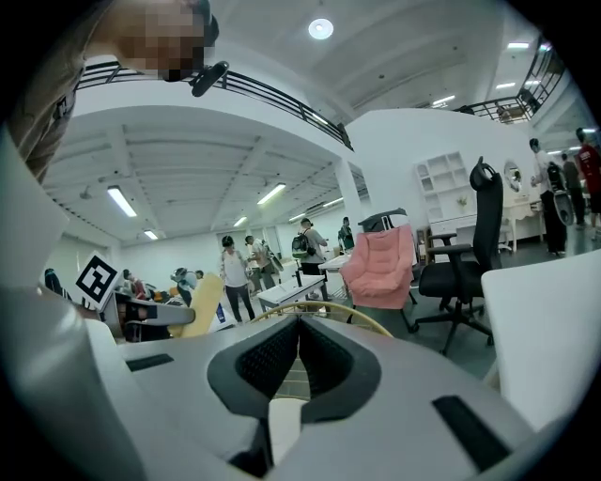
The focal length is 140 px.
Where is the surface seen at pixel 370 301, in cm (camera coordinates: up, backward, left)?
(-51.6, -111.1, -59.5)

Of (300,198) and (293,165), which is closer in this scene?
(293,165)

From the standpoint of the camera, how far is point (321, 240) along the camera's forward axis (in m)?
2.556

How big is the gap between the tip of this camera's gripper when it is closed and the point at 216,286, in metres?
0.184

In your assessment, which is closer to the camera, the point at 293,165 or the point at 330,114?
the point at 293,165

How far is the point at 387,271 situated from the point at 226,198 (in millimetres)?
3522

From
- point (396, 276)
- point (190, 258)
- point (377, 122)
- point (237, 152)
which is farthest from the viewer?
point (190, 258)

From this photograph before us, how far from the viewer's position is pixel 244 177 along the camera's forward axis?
239.0cm

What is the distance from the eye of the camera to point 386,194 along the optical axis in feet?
9.090

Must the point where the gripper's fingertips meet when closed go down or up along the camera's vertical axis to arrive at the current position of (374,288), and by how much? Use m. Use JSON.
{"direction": "down", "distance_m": 0.331}

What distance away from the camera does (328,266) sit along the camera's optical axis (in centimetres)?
209.9

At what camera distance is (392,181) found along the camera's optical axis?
2.608 meters

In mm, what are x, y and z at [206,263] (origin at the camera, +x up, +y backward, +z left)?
(-785, -4547, 3505)

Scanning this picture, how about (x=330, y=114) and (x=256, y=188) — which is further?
(x=330, y=114)

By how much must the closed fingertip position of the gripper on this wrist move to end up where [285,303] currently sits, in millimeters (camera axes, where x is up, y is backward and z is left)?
(-509, -1110, 149)

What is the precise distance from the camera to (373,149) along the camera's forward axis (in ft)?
9.126

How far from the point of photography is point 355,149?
310.5 cm

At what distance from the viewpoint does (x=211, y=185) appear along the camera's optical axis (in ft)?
8.505

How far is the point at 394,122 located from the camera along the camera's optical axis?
2265mm

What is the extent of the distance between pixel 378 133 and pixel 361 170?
999 millimetres

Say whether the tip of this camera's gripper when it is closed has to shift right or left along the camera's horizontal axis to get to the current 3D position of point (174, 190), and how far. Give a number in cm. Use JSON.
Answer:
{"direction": "left", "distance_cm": 256.7}

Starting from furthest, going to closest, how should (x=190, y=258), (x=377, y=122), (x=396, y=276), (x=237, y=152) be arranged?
(x=190, y=258) > (x=377, y=122) > (x=237, y=152) > (x=396, y=276)

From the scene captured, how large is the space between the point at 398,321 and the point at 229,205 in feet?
14.513

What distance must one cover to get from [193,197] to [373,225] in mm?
3763

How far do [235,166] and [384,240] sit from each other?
2.674m

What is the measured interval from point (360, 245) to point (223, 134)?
2.299 m

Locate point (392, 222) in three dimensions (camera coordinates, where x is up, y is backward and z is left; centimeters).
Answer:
(28.1, -179.2, -126.9)
